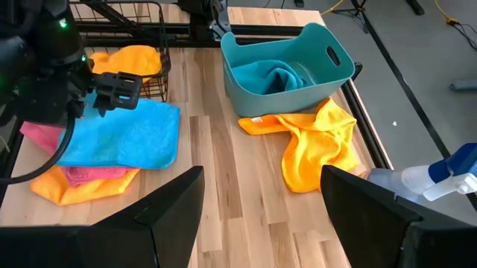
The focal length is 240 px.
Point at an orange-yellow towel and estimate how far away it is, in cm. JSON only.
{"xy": [318, 147], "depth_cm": 53.3}
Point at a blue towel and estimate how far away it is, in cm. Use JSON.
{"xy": [265, 77], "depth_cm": 57.7}
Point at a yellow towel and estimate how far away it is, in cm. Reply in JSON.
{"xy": [136, 59], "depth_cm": 55.8}
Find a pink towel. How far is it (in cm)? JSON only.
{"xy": [43, 134], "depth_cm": 43.4}
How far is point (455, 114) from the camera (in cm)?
194.2
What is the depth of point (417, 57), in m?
2.237
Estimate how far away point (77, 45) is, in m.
0.282
